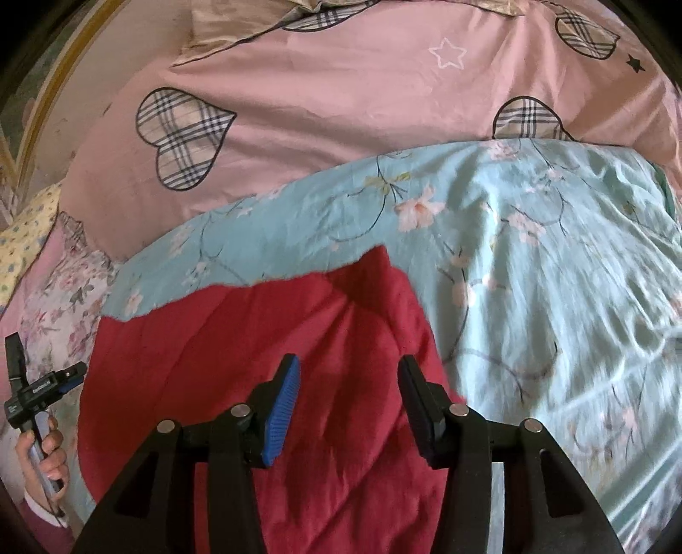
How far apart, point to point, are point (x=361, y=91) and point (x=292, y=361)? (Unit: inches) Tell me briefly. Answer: Going straight from point (x=361, y=91) to point (x=292, y=361) covers 14.3 inches.
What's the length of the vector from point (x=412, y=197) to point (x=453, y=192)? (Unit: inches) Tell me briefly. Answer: The direct distance between point (x=412, y=197) and point (x=453, y=192) works out to 2.1 inches.
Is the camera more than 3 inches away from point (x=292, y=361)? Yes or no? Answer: yes
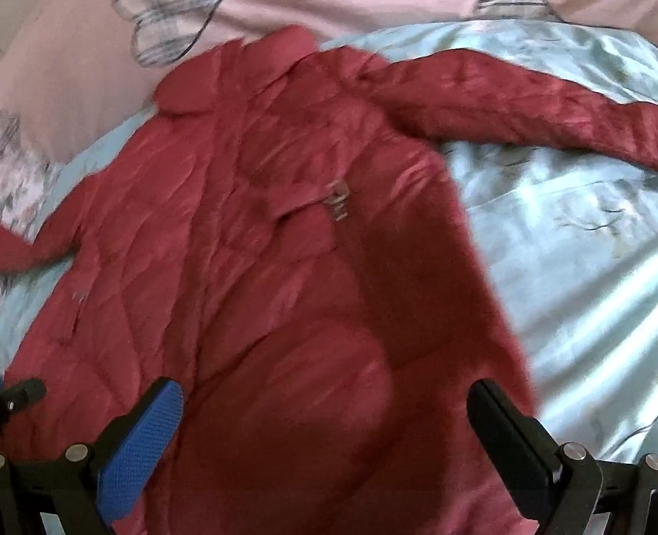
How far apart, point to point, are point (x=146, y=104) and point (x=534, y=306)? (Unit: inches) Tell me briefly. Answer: Going straight from point (x=146, y=104) to point (x=534, y=306) covers 23.9 inches.
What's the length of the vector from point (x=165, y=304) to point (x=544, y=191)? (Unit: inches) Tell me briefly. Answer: The direct distance between point (x=165, y=304) and point (x=544, y=191) works out to 13.6 inches.
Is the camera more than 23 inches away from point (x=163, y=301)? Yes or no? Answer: no
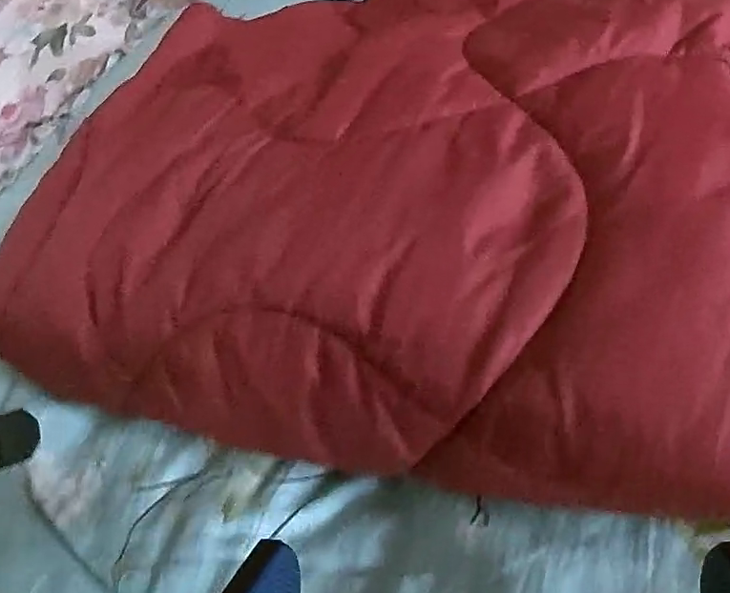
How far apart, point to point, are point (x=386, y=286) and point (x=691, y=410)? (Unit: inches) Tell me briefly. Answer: Going straight from point (x=386, y=286) to point (x=691, y=410) covers 3.6 inches.
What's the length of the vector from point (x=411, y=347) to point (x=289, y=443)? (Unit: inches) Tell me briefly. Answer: The direct distance between point (x=411, y=347) and point (x=289, y=443) works out to 2.7 inches.
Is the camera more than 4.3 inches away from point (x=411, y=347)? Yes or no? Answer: yes
